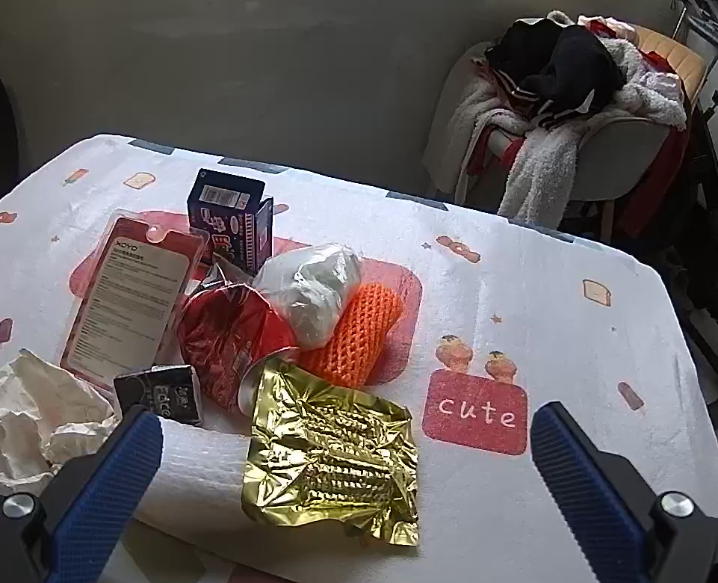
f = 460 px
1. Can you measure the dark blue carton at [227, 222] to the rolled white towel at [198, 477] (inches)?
10.4 inches
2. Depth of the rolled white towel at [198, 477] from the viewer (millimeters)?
263 millimeters
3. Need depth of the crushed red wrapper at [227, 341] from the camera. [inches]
14.2 inches
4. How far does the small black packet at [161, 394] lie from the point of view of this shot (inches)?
12.8 inches
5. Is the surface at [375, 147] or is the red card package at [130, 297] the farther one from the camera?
The surface at [375, 147]
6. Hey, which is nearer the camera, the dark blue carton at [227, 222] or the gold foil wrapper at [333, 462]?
The gold foil wrapper
